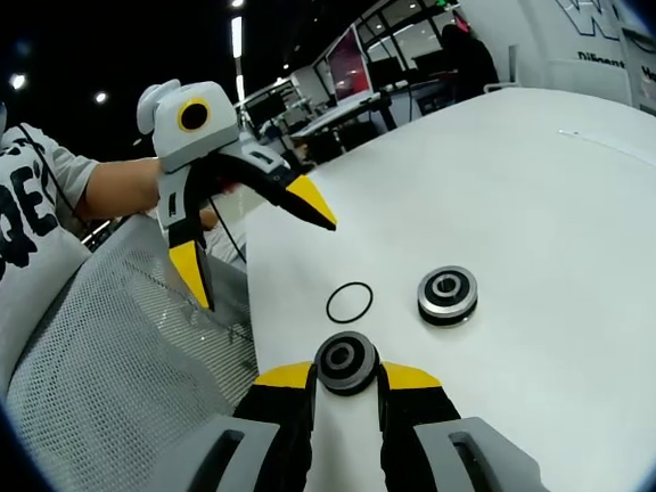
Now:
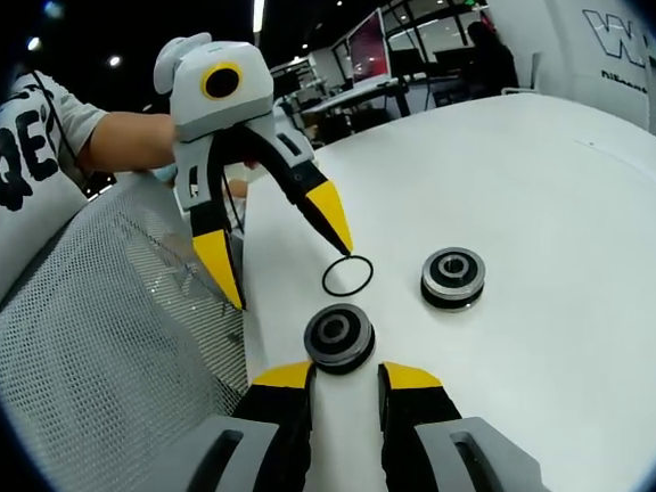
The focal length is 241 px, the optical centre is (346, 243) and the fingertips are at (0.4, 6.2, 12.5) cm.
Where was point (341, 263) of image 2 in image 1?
[342, 290]
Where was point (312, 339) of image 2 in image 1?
[321, 366]
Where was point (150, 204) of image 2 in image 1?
[150, 246]
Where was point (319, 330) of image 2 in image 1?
[327, 358]
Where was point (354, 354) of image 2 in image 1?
[360, 377]
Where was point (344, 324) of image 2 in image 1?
[349, 351]
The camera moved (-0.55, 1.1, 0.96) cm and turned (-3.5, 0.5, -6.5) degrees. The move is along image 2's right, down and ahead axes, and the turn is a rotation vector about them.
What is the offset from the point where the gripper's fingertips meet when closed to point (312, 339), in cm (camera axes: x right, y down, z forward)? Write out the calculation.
Match in image 1: (321, 366)
Lens distortion: small
Corrected for the turn = (321, 366) rotated by (3.5, -0.5, 6.5) degrees = (307, 345)
Disparity in y = 345 - 339 = 6 px, too small to triangulate
Estimated depth: about 13.4 cm
Right of the camera: about -2.0 cm
Down from the camera: about 5.7 cm
From the fingertips = (right, down, depth) - fingertips = (-2.0, 5.7, 13.4) - (0.4, 6.2, 12.5) = (-2.4, -0.5, 0.9) cm
Would closing now pinch that exact spot? maybe
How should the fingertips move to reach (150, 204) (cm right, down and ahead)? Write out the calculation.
Match in image 1: (150, 246)
Lens distortion: too large to triangulate
Estimated depth: about 20.4 cm
Right of the camera: about -22.2 cm
Down from the camera: about -4.4 cm
From the fingertips = (right, down, depth) - fingertips = (-22.2, -4.4, 20.4) - (0.4, 6.2, 12.5) = (-22.6, -10.6, 7.9) cm
Would closing now pinch that exact spot? no
